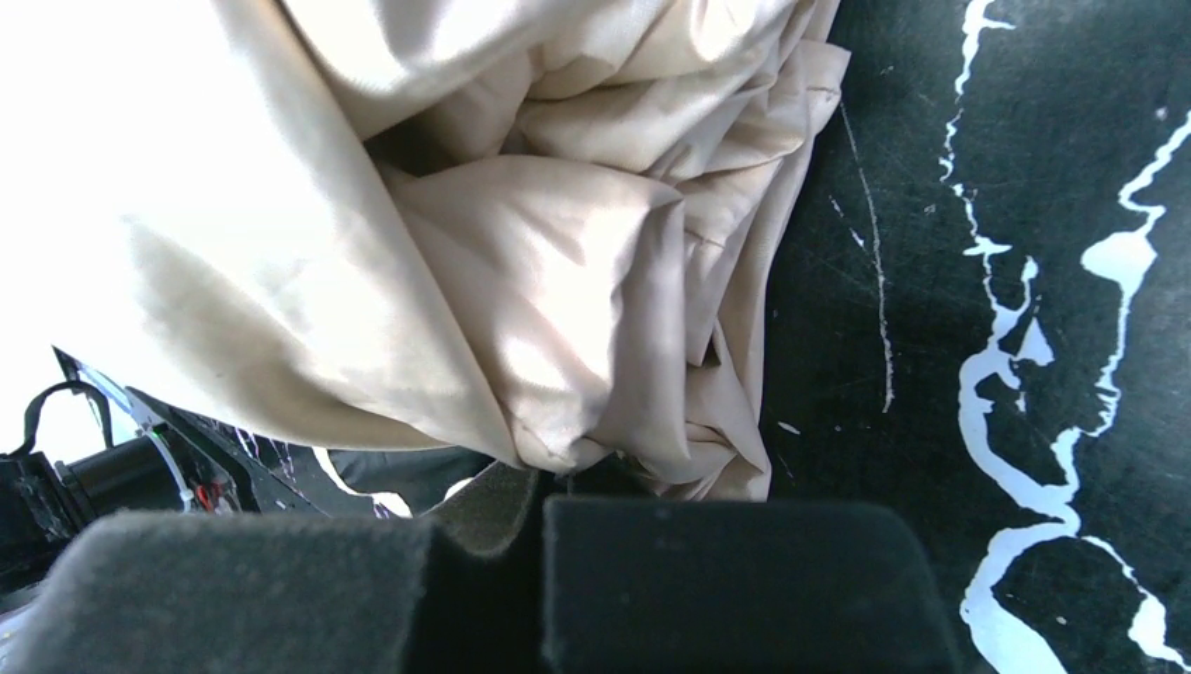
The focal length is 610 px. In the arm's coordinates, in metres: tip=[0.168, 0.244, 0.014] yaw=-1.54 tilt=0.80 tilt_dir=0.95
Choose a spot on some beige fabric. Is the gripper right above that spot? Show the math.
Beige fabric: at (399, 221)
Spot straight below the gripper: (585, 402)
Error right in the image ≈ 0.016 m (measured parallel to the ground, though from here the point appears left of the landing spot)
Error up in the image ≈ 0.060 m
Image right, in the arm's axes = (cos(yaw), sin(yaw)) = (cos(-1.54), sin(-1.54)) = (0.031, -1.000)
Image up, in the arm's axes = (-sin(yaw), cos(yaw)) = (1.000, 0.031)
Move = error right × image right + error up × image up = 0.016 × (0.031, -1.000) + 0.060 × (1.000, 0.031) = (0.060, -0.014) m
Goal = tip + move = (0.168, 0.244) + (0.060, -0.014) = (0.228, 0.230) m
Length of the move = √(0.060² + (-0.014)²) = 0.062 m
Lined up (within 0.02 m)? 0.062 ≥ 0.02, so no
